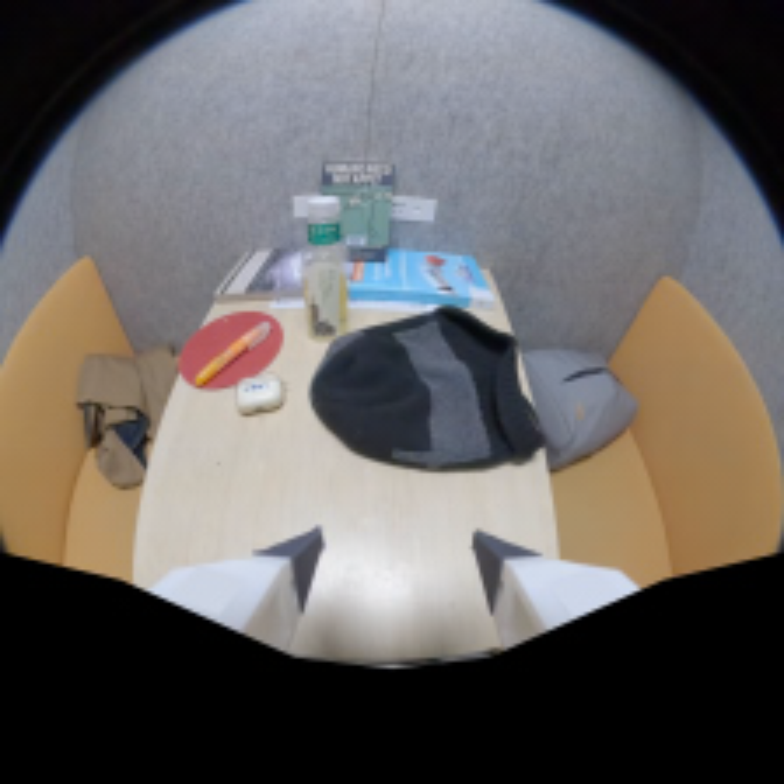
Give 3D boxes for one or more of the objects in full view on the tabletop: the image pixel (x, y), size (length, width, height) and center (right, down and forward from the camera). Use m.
white earbud case: [267, 390], [0.056, 0.042, 0.024], [-0.156, 0.004, 0.346] m
black gray beanie: [439, 390], [0.241, 0.235, 0.052], [0.033, -0.021, 0.367] m

